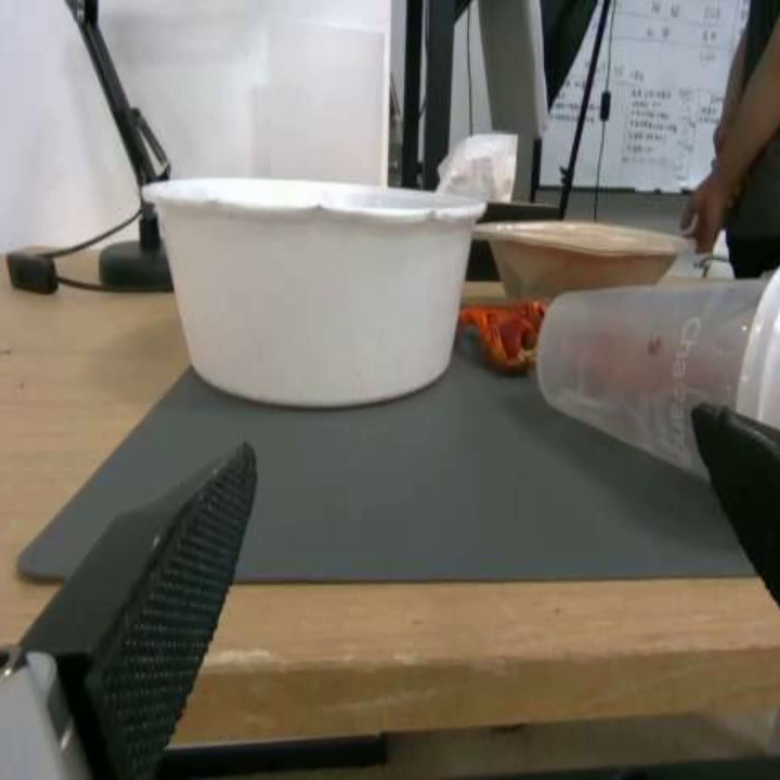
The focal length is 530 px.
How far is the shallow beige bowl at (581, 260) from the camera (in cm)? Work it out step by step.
Actual span ~ 16.6 cm
Opposite edges: (494, 260), (675, 260)
Apparent span = 675 - 494 = 181 px
Depth = focal length * actual span / apparent span = 530 * 16.6 / 181 = 48.6 cm
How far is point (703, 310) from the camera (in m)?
0.24
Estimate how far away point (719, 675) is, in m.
0.18
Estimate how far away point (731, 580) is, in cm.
20.8
